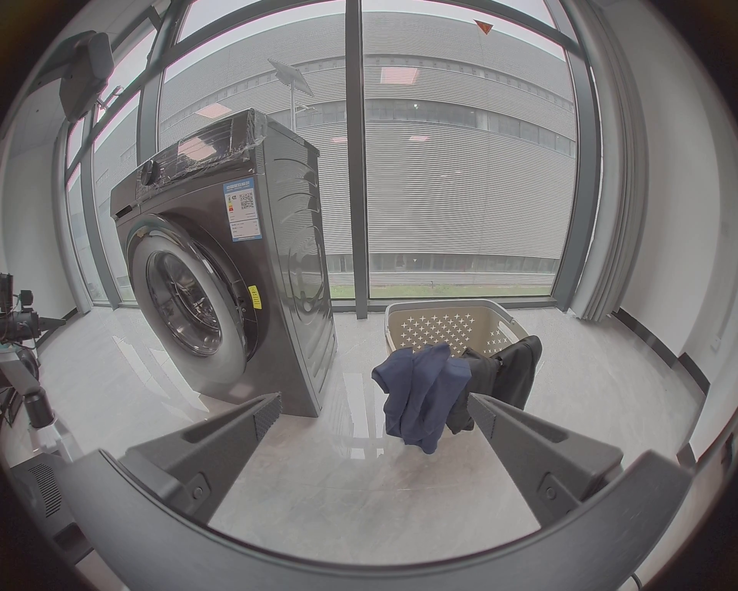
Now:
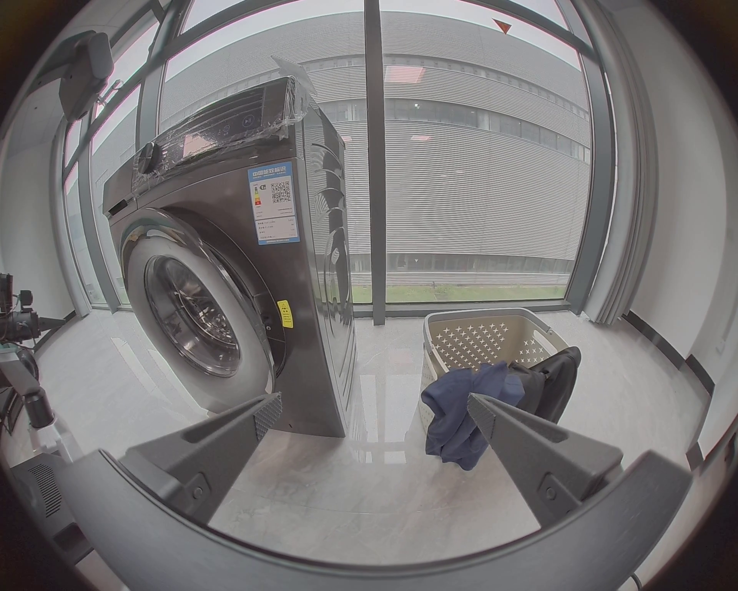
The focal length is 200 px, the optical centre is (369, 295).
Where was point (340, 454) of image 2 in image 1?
[312, 433]
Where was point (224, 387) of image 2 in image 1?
[210, 364]
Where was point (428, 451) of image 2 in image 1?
[388, 431]
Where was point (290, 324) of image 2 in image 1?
[259, 306]
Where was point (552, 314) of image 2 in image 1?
[537, 310]
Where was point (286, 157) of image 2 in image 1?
[249, 174]
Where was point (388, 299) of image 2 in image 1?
[375, 295]
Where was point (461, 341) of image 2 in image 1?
[426, 330]
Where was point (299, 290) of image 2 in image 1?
[264, 277]
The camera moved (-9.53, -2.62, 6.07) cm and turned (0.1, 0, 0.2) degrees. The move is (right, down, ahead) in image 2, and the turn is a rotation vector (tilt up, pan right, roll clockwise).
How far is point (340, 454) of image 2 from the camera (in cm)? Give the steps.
Same point in image 1: (312, 433)
Lens distortion: too large to triangulate
Depth ~ 49.8 cm
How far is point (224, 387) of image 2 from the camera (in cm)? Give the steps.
Same point in image 1: (210, 364)
Lens distortion: too large to triangulate
Depth ~ 38.5 cm
